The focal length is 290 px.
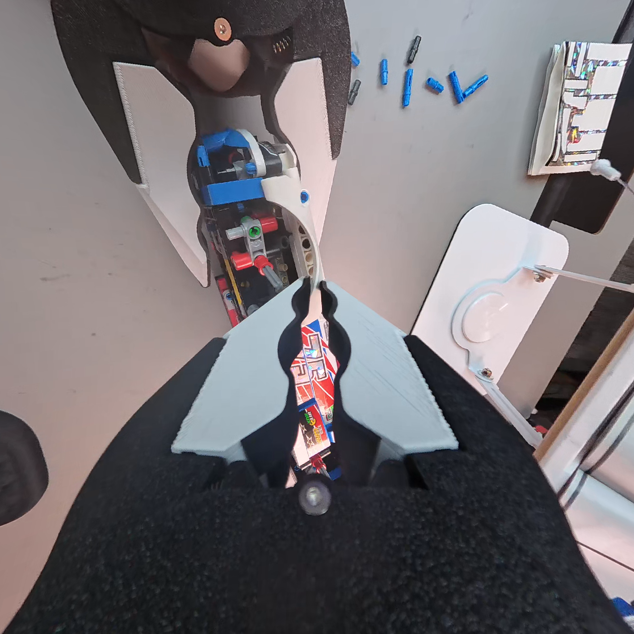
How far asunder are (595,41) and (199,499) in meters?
0.439

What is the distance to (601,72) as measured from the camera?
0.839 feet

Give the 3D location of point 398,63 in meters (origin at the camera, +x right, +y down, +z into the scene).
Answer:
(0.063, -0.198, 0.220)

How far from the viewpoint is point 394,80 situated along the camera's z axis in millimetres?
224

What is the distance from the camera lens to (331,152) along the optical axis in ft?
0.467

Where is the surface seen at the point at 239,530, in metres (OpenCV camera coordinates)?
(-0.012, 0.034, 0.049)

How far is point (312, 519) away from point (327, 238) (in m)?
0.236

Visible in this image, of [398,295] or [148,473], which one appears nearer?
[148,473]

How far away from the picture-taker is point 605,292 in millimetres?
1468

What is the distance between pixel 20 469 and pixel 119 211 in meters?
0.236

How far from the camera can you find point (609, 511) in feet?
0.596

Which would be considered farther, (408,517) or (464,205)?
(464,205)

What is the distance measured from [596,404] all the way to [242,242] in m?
0.235

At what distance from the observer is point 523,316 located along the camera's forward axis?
0.362 meters

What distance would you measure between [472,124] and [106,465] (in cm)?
33.5

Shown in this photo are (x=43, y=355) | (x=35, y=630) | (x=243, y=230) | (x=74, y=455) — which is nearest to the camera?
(x=35, y=630)

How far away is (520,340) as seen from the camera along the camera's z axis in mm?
380

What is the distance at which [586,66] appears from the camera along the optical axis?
24.9 centimetres

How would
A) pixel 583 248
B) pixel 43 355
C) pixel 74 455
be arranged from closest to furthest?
pixel 43 355
pixel 74 455
pixel 583 248

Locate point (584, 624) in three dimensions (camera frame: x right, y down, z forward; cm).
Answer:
(3.7, 4.3, 4.2)

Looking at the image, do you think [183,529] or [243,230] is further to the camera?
[243,230]

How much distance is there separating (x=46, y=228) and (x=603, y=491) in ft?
1.343

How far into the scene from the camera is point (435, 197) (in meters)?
0.274
